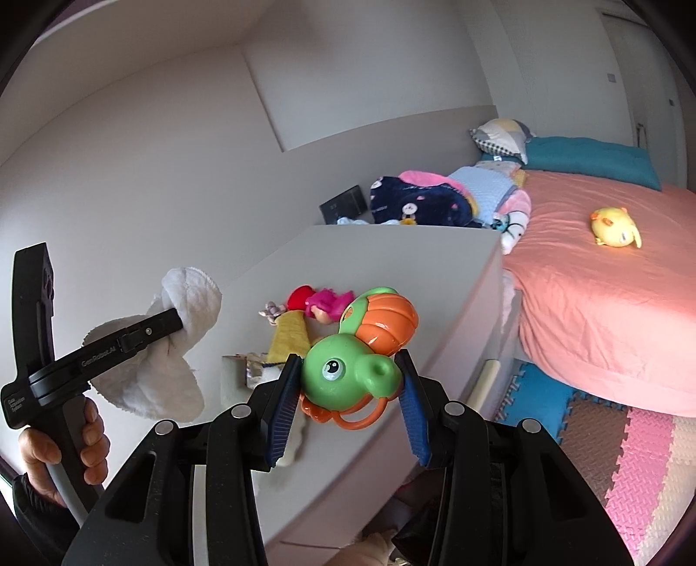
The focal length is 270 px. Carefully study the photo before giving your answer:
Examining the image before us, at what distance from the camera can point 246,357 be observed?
0.264 m

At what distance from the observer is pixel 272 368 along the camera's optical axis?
0.745ft

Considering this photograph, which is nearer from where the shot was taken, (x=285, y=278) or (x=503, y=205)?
(x=285, y=278)

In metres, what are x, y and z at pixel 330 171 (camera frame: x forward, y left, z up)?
(0.721, 0.050, 0.354)

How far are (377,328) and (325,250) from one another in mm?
441

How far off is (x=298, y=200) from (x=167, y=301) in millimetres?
553

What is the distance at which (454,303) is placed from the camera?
0.946 ft

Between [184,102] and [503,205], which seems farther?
[503,205]

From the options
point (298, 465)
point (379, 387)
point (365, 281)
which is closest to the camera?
point (379, 387)

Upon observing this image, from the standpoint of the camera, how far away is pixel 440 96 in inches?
44.30

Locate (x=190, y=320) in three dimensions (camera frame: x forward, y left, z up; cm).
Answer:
(18.4, 12.4, -2.1)

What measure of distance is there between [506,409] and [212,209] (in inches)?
43.81

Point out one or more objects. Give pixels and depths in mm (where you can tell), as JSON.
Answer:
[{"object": "small box", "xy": [235, 370], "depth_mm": 243}, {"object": "yellow cloth", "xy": [289, 335], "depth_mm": 284}, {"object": "teal blanket", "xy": [587, 158]}, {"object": "yellow plush", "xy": [615, 227]}, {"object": "salmon sheet", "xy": [600, 304]}]

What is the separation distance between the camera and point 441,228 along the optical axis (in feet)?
1.464

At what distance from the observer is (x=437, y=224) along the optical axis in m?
0.614

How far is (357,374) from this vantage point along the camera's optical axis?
0.325 ft

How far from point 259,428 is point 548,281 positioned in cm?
82.6

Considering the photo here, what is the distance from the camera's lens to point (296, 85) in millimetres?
576
